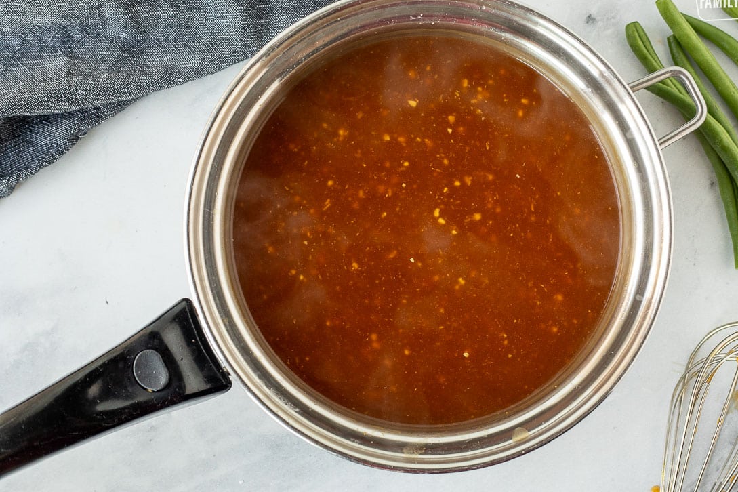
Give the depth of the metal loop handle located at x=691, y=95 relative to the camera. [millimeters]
around 380 millimeters
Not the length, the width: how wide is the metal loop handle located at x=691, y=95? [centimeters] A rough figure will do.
around 3 centimeters
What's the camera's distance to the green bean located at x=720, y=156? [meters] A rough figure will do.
around 0.41 meters
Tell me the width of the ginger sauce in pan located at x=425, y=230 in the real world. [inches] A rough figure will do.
around 6 inches
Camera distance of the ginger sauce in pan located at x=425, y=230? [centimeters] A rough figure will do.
around 36 centimeters
